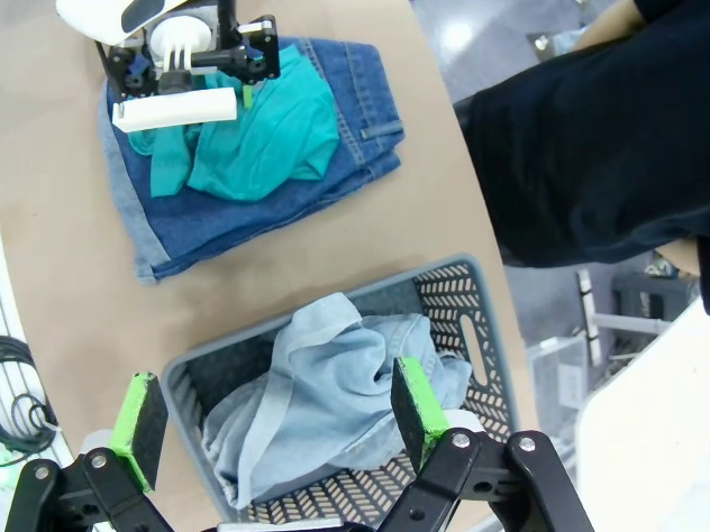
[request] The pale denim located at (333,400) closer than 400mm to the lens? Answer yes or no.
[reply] yes
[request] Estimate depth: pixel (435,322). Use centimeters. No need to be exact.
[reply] Around 46cm.
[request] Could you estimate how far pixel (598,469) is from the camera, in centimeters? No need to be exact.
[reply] The camera is 61cm from pixel (598,469).
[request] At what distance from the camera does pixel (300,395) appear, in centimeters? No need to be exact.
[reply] About 31cm.
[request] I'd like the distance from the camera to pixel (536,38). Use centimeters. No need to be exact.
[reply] Its depth is about 154cm.
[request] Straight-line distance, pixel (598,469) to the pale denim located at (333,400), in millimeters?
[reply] ~643mm
